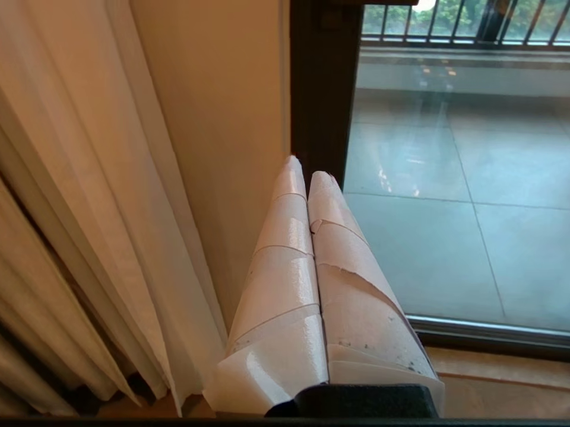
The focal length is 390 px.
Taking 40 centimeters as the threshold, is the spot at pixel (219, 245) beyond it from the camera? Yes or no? Yes.
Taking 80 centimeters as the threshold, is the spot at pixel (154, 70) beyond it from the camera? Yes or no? No.
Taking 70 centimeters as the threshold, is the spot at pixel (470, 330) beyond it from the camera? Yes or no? Yes.
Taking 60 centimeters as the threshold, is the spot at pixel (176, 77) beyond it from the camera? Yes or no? No.
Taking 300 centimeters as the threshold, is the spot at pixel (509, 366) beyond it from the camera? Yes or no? No.
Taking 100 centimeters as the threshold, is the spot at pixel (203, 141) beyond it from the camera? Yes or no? No.
